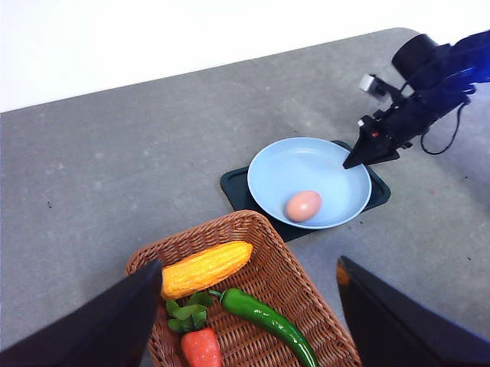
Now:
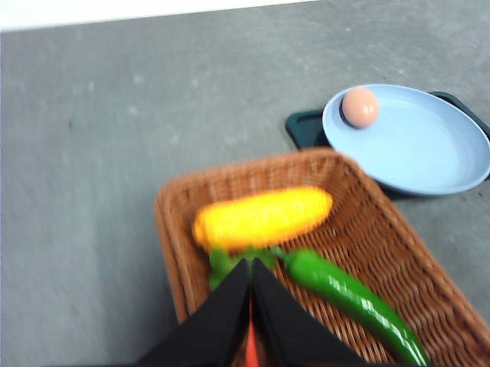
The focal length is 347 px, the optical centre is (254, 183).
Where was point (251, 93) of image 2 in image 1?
[192, 157]
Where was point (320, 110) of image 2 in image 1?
[246, 167]
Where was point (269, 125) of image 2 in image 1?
[207, 184]
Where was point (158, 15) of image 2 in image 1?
[109, 89]
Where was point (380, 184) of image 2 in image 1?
[289, 226]
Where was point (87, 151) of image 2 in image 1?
[66, 226]
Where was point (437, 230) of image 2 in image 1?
[329, 255]
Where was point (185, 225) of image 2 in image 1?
hidden
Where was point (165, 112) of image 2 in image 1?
[125, 183]
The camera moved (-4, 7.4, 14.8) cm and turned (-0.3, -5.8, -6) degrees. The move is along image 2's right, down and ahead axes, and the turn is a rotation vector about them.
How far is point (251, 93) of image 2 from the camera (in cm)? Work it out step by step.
In image 1: (192, 157)
Lens distortion: small
With the camera's turn undone = (192, 157) rotated by (0.3, 5.8, 6) degrees = (231, 151)
Disparity in y = 151 - 93 = 58 px
Pixels from centre = 151 - 183 = -32 px
Depth = (focal length * move down - pixels from centre * move ahead) / disparity = (347 * 7.4 - (-32) * 14.8) / 58 = (2567.8 - (-473.6)) / 58 = 3041.4 / 58 = 52.4 cm
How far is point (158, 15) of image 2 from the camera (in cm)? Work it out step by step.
In image 1: (109, 89)
Lens distortion: small
With the camera's turn undone = (109, 89) rotated by (0.3, 5.8, 6) degrees = (159, 78)
Disparity in y = 78 - 15 = 63 px
Pixels from centre = 78 - 183 = -105 px
Depth = (focal length * move down - pixels from centre * move ahead) / disparity = (347 * 7.4 - (-105) * 14.8) / 63 = (2567.8 - (-1554)) / 63 = 4121.8 / 63 = 65.4 cm
